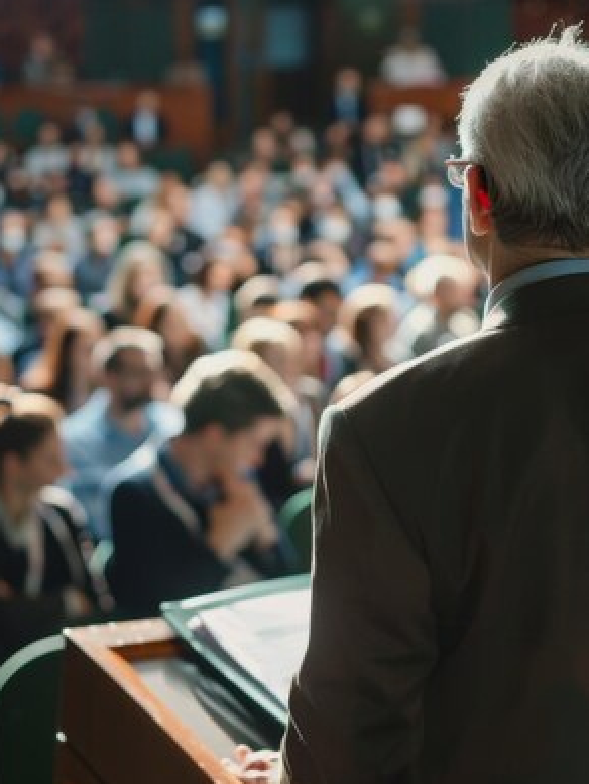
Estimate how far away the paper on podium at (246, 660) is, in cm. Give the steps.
Opposite edges: (284, 578), (283, 729)
True size ~ 16.2 cm
Size in the image = sqrt((284 - 283)**2 + (729 - 578)**2) = 151 px
Focal length ~ 1450 px
Depth = focal length * true size / size in the image = 1450 * 16.2 / 151 = 155.6 cm
